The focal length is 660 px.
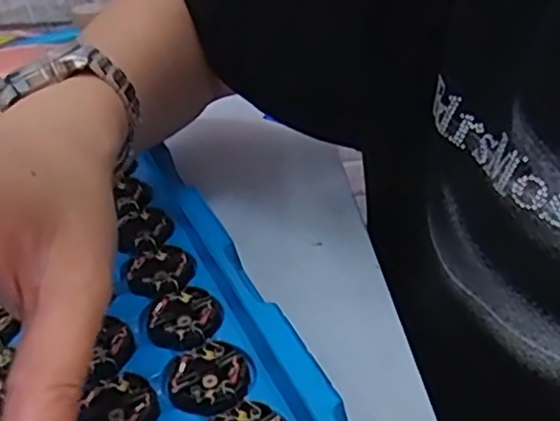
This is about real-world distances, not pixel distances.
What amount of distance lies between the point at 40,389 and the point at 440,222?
16.9 cm

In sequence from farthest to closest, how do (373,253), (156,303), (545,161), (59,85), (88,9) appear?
(88,9) → (373,253) → (156,303) → (59,85) → (545,161)

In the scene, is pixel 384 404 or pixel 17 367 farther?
pixel 384 404

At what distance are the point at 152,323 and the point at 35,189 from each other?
124 mm

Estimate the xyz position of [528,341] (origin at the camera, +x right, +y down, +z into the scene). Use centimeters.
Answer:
(9.4, 5.0, 25.0)

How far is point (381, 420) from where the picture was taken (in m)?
0.266

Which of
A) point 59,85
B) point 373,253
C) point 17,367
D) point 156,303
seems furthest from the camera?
point 373,253

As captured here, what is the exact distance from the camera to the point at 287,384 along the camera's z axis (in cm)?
26.1

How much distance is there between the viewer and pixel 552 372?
250 mm

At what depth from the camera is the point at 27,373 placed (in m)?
0.169

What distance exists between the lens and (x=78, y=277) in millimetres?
183

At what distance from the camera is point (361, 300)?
32.6 cm

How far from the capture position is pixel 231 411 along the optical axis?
0.828ft

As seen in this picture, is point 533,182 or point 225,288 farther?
point 225,288

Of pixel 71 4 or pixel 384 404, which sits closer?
pixel 384 404

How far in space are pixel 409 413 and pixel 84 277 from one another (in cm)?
14.8

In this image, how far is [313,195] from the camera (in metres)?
0.404

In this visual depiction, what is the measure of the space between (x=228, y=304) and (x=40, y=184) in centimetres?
13.2

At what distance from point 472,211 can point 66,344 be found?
0.510ft

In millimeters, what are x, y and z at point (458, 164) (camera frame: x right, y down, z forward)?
(71, -18, 264)

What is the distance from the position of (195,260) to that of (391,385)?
11.4 cm

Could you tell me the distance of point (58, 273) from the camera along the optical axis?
0.181m

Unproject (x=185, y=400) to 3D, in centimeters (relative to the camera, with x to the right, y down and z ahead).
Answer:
(-3.6, 7.3, 25.8)
